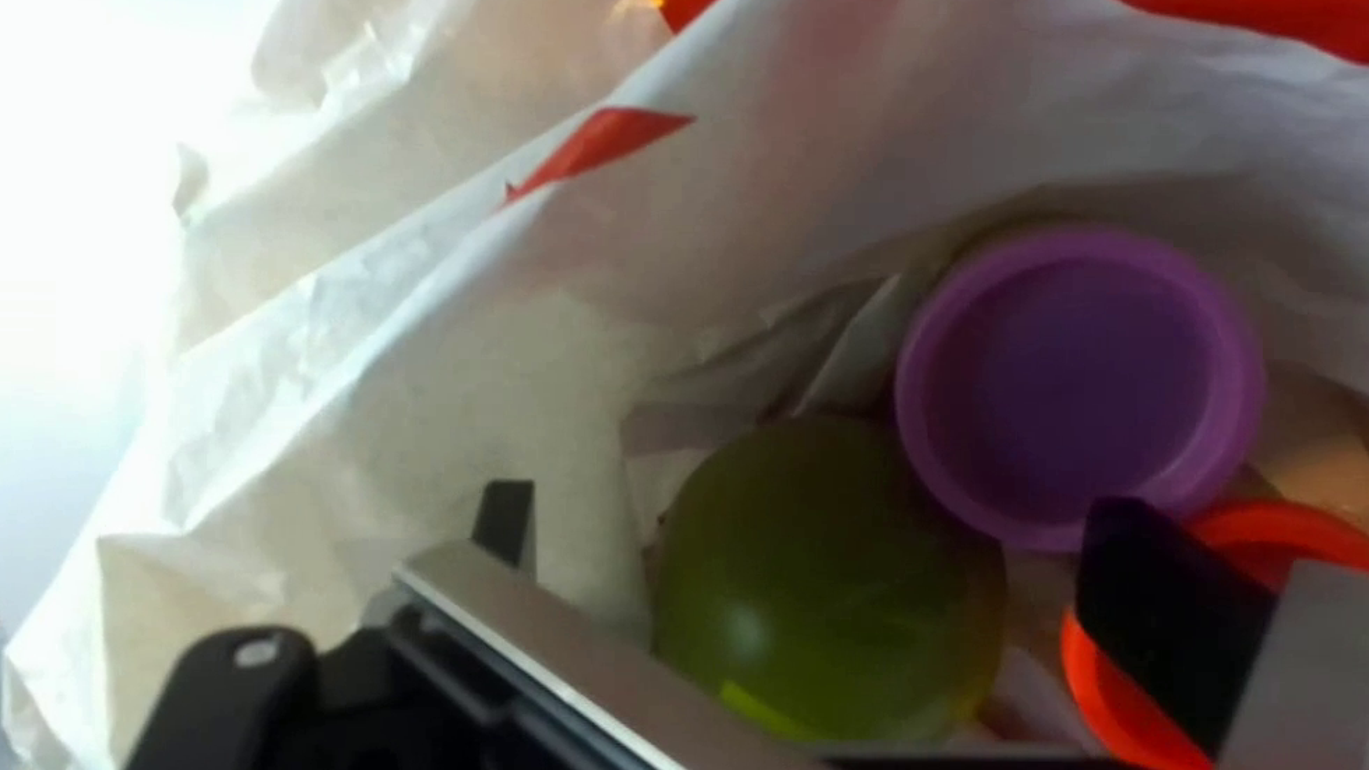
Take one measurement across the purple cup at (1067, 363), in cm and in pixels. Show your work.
Real size ≈ 4.2 cm
Edge pixels: (1025, 232), (1111, 496)
Size in pixels = √((1111 - 1025)² + (496 - 232)²) = 278 px
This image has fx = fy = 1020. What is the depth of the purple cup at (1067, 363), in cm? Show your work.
Depth = focal length · real size / size in pixels = 1020 · 4.2 / 278 = 15.4 cm
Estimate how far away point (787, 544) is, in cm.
16.6
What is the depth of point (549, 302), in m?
0.147
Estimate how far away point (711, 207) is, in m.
0.146
